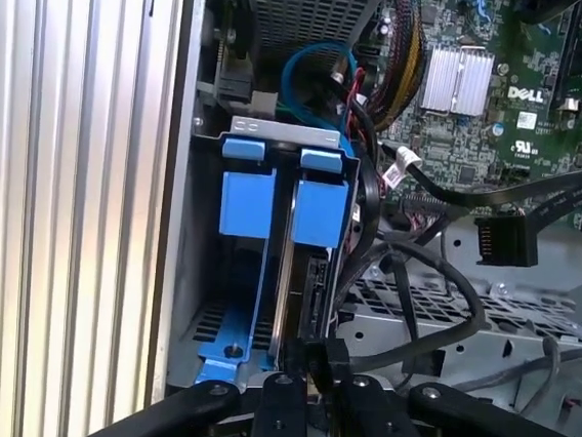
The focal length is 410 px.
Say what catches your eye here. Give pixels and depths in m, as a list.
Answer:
- small black plug (332, 355): 0.137 m
- disk (319, 211): 0.167 m

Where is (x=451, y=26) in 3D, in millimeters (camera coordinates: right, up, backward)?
(113, 135, -289)

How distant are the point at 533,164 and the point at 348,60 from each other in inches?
7.19

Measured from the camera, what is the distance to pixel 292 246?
0.17 meters

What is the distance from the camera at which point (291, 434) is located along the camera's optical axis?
0.09 metres

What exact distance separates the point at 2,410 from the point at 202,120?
0.34m

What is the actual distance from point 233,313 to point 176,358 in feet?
0.23

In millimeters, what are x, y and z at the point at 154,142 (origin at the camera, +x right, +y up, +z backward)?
(-107, 60, -315)

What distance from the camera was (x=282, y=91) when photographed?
0.22 metres

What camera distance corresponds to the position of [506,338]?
238mm

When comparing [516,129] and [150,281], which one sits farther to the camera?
[150,281]

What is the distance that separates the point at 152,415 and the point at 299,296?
0.09m

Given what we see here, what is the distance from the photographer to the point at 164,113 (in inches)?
12.33

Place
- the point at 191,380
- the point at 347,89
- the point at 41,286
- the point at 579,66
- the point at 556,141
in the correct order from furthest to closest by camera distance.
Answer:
the point at 41,286
the point at 556,141
the point at 579,66
the point at 347,89
the point at 191,380

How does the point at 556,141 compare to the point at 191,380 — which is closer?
the point at 191,380

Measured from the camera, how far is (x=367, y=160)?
20.8cm

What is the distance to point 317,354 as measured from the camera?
150mm

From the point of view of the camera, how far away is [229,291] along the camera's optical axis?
12.01 inches
